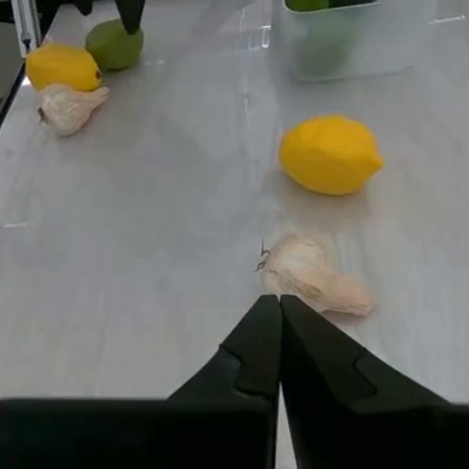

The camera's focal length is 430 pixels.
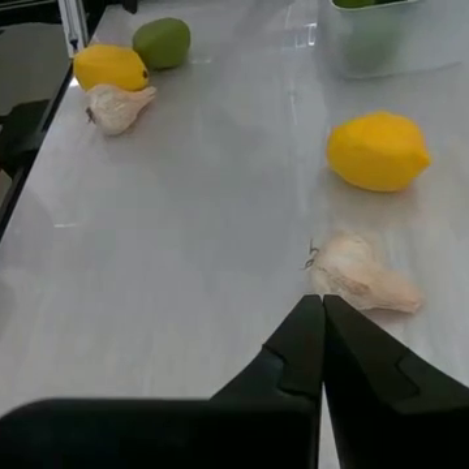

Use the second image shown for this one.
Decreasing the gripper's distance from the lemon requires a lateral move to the right.
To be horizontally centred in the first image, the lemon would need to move left.
